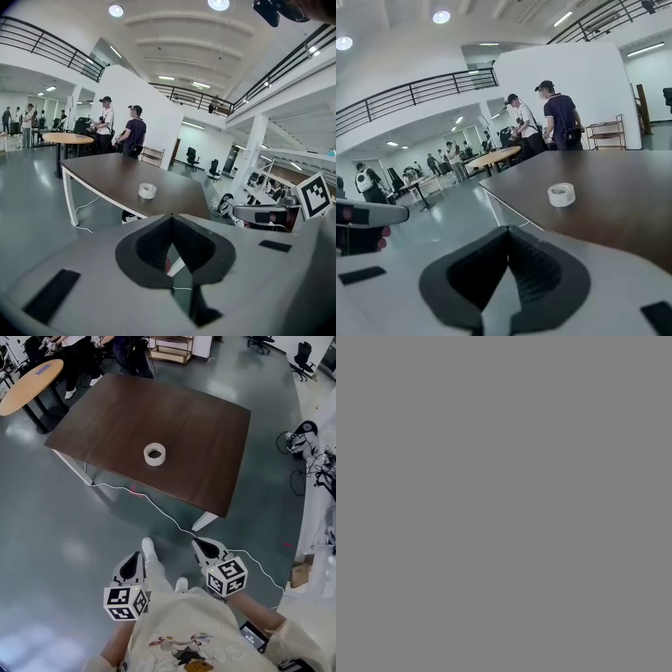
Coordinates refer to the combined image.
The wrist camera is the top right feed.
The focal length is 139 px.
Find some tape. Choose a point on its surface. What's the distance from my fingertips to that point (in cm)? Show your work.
Where the fingertips would meet: at (499, 225), depth ≈ 10.7 cm
Tape: at (561, 195), depth ≈ 53.6 cm
Forward = object depth − fingertip depth = 53.6 − 10.7 = 42.9 cm
Right of the fingertips ≈ 22.3 cm
Down from the fingertips ≈ 9.0 cm
Total distance = √(forward² + right² + down²) = √(42.9² + 22.3² + 9.0²) = 49.2 cm
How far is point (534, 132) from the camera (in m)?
2.713
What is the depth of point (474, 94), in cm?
476.3
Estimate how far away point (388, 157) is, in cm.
532.8
